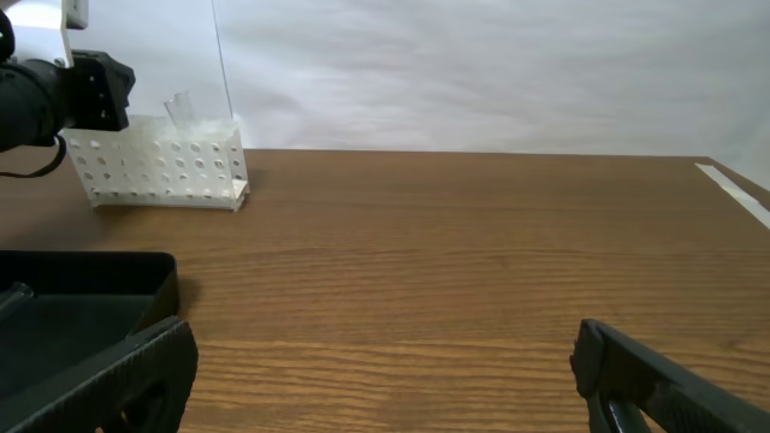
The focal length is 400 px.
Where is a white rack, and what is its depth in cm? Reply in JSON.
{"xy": [146, 166], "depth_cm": 44.4}
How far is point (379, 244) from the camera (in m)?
0.43
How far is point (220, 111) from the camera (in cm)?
59.6
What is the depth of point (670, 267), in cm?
40.6
